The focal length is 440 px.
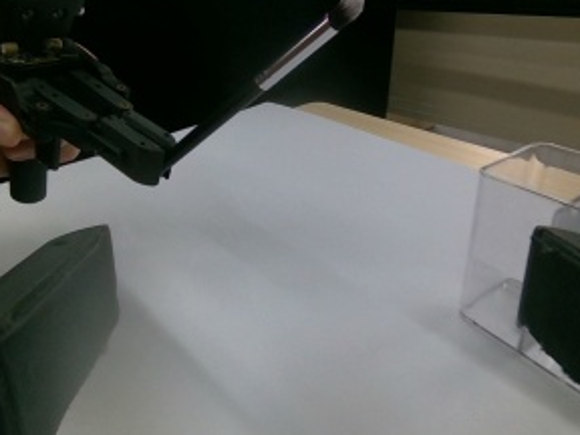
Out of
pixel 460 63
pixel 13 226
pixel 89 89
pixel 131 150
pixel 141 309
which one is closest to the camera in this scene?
pixel 131 150

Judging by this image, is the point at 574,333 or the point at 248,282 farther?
the point at 248,282

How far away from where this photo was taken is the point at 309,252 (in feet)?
1.15

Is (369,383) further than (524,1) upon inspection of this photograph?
No

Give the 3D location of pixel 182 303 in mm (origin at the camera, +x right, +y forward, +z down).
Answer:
(-77, 310, 61)

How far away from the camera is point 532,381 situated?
0.24 metres

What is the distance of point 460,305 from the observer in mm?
287

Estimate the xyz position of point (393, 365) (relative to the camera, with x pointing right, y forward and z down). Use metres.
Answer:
(0.059, 0.252, 0.085)

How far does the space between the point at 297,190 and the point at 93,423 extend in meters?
0.27

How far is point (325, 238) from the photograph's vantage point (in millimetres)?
364

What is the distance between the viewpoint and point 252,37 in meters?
0.99

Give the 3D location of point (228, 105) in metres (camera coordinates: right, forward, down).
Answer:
(-0.027, 0.193, -0.050)

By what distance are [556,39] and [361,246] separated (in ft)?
4.29

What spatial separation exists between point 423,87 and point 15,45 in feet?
5.38

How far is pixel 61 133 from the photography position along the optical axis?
0.737 feet

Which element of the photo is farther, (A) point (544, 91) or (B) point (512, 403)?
(A) point (544, 91)

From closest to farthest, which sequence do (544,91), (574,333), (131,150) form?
(574,333) < (131,150) < (544,91)

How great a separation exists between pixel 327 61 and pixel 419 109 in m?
0.67

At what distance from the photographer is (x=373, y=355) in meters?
0.26

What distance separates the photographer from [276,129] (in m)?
0.58

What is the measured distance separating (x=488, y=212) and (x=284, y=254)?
0.534 feet

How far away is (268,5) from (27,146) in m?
0.86

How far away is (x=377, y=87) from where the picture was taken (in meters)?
1.39
